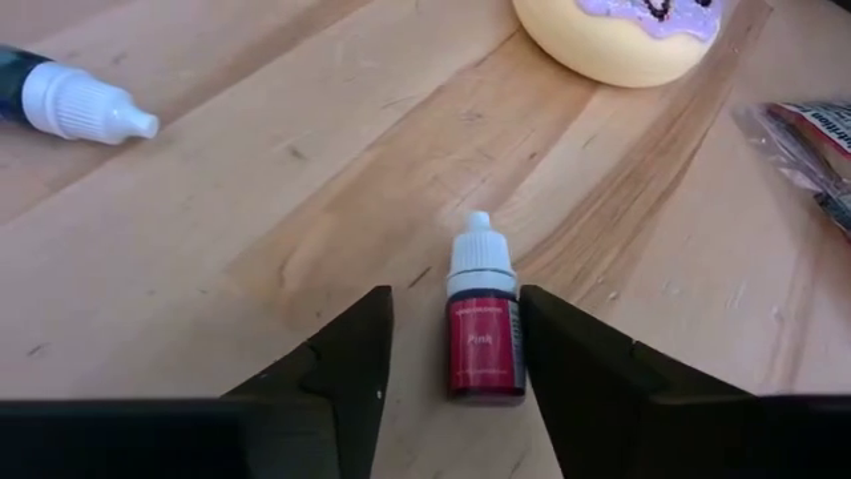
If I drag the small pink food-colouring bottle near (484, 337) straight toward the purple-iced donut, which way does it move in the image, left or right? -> Right.
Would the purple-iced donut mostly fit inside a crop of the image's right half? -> Yes.
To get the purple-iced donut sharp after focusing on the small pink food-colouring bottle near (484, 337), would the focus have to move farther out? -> Yes.
